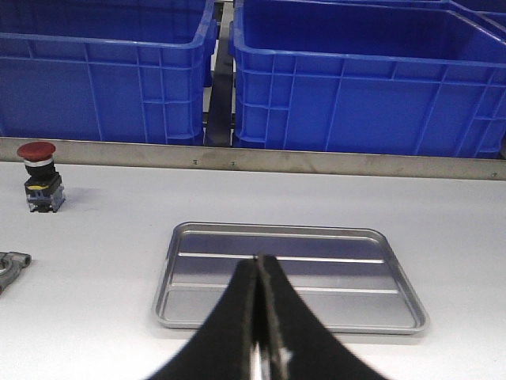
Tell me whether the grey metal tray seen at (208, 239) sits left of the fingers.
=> Yes
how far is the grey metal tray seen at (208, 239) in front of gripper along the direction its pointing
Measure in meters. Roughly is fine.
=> 0.28
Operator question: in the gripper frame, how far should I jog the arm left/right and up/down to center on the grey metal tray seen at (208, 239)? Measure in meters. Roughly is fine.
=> left: 0.05, then down: 0.14
